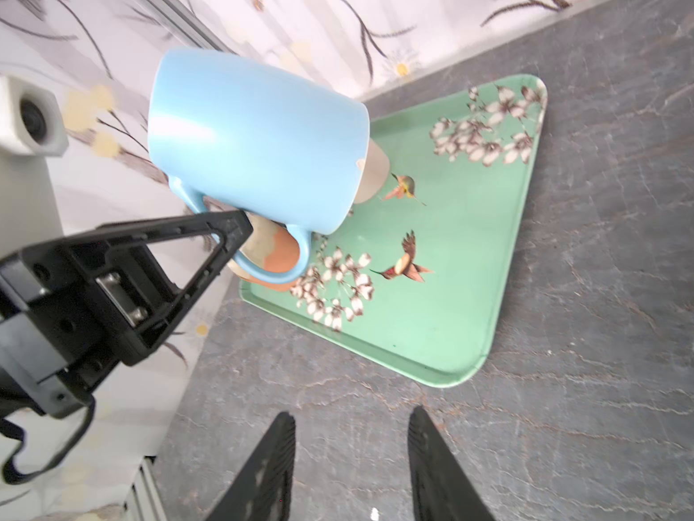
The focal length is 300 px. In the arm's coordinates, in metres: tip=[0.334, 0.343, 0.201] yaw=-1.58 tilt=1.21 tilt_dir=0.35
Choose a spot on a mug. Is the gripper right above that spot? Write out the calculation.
Mug: pixel (255, 137)
Where the gripper would land: (528, 452)
Offset right in the picture ≈ -0.025 m
Offset up in the picture ≈ 0.120 m
Picture right, in the arm's axes = (cos(yaw), sin(yaw)) = (cos(-1.58), sin(-1.58)) = (-0.009, -1.000)
Picture up, in the arm's axes = (-sin(yaw), cos(yaw)) = (1.000, -0.009)
Move = offset right · picture right + offset up · picture up = -0.025 · (-0.009, -1.000) + 0.120 · (1.000, -0.009) = (0.120, 0.024) m
Target = tip + move = (0.334, 0.343) + (0.120, 0.024) = (0.454, 0.367) m
Length of the move = √(0.120² + 0.024²) = 0.122 m
Lined up (within 0.02 m)? 0.122 ≥ 0.02, so no
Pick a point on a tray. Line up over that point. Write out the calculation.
Tray: pixel (444, 300)
Where the gripper would land: (528, 452)
Offset right in the picture ≈ -0.035 m
Offset up in the picture ≈ 0.119 m
Picture right, in the arm's axes = (cos(yaw), sin(yaw)) = (cos(-1.58), sin(-1.58)) = (-0.009, -1.000)
Picture up, in the arm's axes = (-sin(yaw), cos(yaw)) = (1.000, -0.009)
Move = offset right · picture right + offset up · picture up = -0.035 · (-0.009, -1.000) + 0.119 · (1.000, -0.009) = (0.119, 0.034) m
Target = tip + move = (0.334, 0.343) + (0.119, 0.034) = (0.453, 0.377) m
Length of the move = √(0.119² + 0.034²) = 0.124 m
Lined up before moving (within 0.02 m)? 0.124 ≥ 0.02, so no
